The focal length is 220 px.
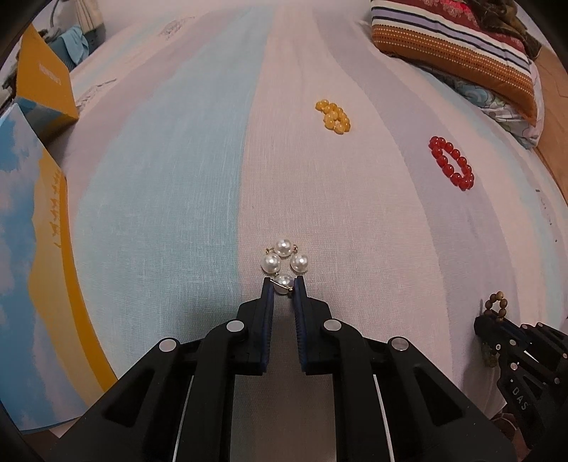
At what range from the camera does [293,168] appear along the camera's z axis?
0.16 metres

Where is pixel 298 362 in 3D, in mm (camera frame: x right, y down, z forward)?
(9, 71, 105)

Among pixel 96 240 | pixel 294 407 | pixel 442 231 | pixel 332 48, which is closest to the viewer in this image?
pixel 294 407

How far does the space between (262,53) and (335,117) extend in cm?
26.5

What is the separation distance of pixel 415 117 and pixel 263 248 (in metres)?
0.29

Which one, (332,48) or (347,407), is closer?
(347,407)

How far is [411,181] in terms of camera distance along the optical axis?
0.17 metres

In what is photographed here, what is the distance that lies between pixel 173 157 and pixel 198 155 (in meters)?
0.02

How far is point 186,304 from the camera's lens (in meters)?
0.11

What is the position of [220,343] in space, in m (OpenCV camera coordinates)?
(-0.021, 0.037, 0.065)

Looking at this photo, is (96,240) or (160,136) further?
(160,136)

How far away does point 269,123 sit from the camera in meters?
0.19

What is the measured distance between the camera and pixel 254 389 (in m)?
0.10

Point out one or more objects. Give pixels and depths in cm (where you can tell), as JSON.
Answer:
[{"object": "white pearl bracelet", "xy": [284, 261]}, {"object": "striped bed sheet", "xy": [177, 160], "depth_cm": 15.8}, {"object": "yellow bead bracelet", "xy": [333, 116]}]

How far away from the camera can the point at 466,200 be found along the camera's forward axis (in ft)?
0.58

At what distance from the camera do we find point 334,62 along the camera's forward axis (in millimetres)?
321

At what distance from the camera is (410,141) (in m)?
0.20

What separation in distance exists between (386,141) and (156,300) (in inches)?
9.70
